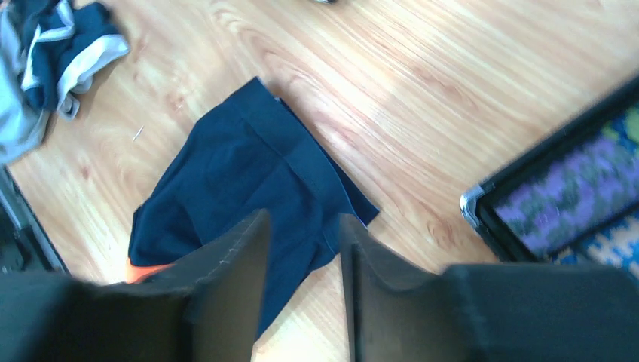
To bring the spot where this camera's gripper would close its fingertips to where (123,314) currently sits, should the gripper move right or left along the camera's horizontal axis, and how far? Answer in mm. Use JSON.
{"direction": "left", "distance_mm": 20}

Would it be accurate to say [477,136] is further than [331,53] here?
No

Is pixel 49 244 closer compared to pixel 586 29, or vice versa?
pixel 586 29

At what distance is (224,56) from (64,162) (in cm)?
28.0

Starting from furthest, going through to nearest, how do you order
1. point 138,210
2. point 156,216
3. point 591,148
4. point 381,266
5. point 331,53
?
point 138,210, point 156,216, point 331,53, point 591,148, point 381,266

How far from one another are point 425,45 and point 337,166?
4.50 inches

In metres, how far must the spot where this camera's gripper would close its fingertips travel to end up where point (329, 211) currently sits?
0.109

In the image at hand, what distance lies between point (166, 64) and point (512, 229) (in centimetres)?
35.5

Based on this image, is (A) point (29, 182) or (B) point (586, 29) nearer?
(B) point (586, 29)

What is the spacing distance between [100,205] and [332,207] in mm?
309

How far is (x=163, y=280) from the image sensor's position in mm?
73

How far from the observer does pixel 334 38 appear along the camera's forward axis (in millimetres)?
273

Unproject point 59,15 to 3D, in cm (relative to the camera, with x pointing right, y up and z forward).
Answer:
(-30.1, 19.2, 37.6)

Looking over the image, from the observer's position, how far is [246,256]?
103 millimetres

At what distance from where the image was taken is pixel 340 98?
0.887ft

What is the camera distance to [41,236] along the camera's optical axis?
447 millimetres

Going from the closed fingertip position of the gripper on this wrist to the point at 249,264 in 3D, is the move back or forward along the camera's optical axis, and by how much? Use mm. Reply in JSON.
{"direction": "back", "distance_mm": 43}

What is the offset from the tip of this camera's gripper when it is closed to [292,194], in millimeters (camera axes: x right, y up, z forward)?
(-14, 5, 123)

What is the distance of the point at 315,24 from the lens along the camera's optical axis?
0.280 meters

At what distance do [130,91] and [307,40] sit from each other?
0.225 m

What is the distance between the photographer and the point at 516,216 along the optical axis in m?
0.184

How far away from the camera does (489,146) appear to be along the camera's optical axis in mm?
227

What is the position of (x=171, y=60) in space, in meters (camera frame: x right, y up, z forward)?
(-0.156, 0.128, 0.346)

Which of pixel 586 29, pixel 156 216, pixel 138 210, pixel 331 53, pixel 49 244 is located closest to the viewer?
pixel 586 29

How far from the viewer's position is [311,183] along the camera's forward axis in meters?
0.265

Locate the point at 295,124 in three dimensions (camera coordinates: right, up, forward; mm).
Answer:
(-18, 45, 268)

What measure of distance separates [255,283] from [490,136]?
195 millimetres
